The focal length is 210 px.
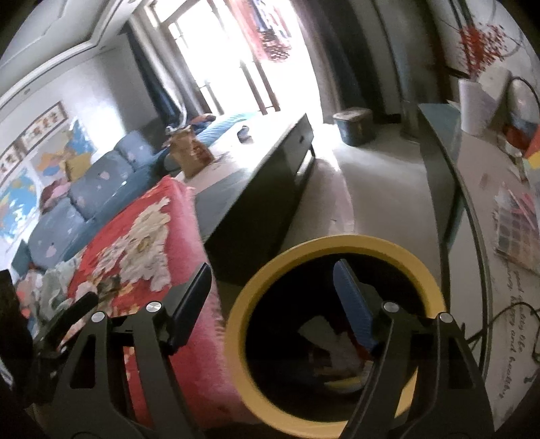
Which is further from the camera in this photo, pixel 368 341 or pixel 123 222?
pixel 123 222

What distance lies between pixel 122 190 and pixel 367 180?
2.28 meters

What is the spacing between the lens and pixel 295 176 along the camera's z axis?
1.18 m

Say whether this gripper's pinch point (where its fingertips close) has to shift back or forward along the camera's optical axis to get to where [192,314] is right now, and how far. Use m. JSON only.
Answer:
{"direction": "back", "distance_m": 0.050}

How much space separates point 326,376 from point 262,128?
1.29m

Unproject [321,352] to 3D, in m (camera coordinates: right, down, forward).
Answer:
(0.101, 0.270, 0.334)

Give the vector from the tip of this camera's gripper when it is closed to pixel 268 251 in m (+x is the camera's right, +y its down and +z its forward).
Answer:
(-0.008, 0.128, 0.789)

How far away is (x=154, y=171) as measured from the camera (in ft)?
6.71

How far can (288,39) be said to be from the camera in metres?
1.92

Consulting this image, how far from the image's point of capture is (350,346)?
0.33 m

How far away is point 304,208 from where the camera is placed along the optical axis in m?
1.20

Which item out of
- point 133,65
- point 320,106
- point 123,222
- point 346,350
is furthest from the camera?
point 133,65

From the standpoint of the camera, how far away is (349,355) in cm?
31.2

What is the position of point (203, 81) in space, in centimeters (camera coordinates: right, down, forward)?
(-88.9, -176.9, 226.1)

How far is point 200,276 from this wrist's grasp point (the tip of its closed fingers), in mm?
48

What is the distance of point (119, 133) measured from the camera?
7.961 ft

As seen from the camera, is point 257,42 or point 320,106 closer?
point 320,106

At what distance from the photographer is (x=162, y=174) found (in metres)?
2.07

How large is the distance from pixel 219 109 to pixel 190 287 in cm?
290.2

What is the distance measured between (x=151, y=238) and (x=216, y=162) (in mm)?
779

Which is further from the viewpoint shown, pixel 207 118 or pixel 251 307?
pixel 207 118

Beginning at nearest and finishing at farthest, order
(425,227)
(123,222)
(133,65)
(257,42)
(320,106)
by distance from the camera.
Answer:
(123,222) < (425,227) < (320,106) < (257,42) < (133,65)

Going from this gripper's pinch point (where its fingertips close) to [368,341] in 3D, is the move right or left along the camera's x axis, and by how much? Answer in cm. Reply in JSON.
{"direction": "right", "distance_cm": 3.7}

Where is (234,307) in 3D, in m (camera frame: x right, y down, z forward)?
(-0.049, 0.127, 0.264)

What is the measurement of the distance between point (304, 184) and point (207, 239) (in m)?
0.88

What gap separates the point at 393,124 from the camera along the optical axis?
1.54m

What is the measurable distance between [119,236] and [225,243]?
13.24 inches
